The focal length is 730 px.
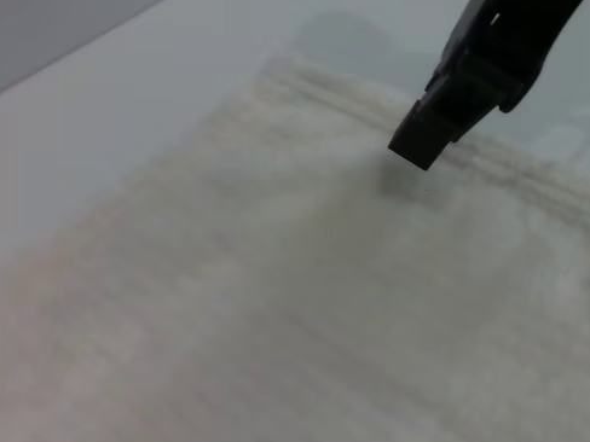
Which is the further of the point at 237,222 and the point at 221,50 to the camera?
the point at 221,50

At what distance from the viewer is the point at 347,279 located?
0.282 m

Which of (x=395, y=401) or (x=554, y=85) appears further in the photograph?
(x=554, y=85)

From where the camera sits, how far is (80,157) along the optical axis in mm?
348

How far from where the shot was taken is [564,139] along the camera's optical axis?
33.2 centimetres

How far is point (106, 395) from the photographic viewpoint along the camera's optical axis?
25.3 centimetres

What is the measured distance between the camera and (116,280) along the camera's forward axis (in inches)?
11.43

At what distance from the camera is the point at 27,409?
0.252 m

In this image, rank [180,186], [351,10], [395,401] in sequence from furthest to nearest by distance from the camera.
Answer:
[351,10] > [180,186] > [395,401]

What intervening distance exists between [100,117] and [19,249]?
9.1 cm

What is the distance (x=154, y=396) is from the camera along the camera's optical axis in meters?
0.252

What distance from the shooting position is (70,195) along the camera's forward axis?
32.9 centimetres

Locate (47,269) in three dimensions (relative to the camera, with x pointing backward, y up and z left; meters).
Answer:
(-0.297, -0.020, 0.100)

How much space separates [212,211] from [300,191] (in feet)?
0.128

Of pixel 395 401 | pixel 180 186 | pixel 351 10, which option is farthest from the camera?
pixel 351 10

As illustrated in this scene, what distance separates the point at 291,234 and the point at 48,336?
0.332 feet

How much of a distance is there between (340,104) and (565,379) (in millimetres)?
171

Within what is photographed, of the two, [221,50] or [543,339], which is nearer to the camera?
[543,339]

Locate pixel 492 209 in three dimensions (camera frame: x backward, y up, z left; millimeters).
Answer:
(-303, 5, -81)

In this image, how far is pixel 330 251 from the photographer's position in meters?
0.293

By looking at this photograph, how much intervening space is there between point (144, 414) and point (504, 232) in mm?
154

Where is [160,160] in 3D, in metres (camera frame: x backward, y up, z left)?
(-0.342, 0.029, 0.063)
